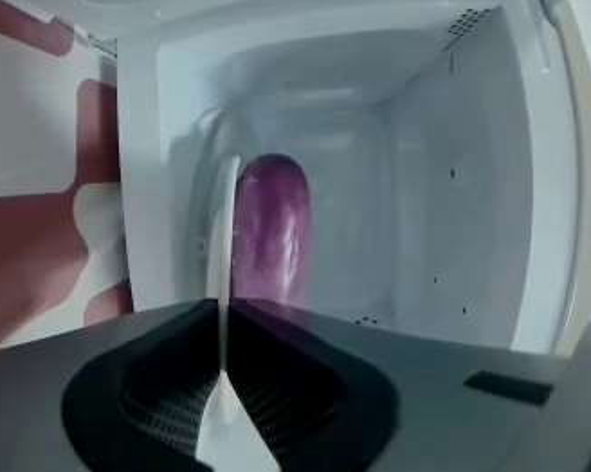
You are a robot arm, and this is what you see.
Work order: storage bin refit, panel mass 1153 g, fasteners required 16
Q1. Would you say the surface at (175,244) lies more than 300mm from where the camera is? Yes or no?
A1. no

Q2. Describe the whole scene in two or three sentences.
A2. The view looks into a pale compartment with smooth walls and a cluster of small dark holes near its upper right corner. A glossy purple eggplant lies inside, next to a thin pale gripper finger that rises from a dark base at the bottom of the photo. A surface with a reddish and white pattern is visible on the left.

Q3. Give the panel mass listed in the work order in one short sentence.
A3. The listed panel mass is 1153 g.

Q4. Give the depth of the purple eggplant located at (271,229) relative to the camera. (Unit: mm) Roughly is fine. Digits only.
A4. 142

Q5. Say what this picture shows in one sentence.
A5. A gripper is reaching toward a shiny purple eggplant inside a pale, box-like compartment.

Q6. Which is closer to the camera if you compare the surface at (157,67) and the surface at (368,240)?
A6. surface at (157,67)

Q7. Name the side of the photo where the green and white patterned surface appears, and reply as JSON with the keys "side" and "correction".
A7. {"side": "left", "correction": "The patterned surface is reddish and white, not green and white."}

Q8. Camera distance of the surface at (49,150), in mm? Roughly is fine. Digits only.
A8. 95

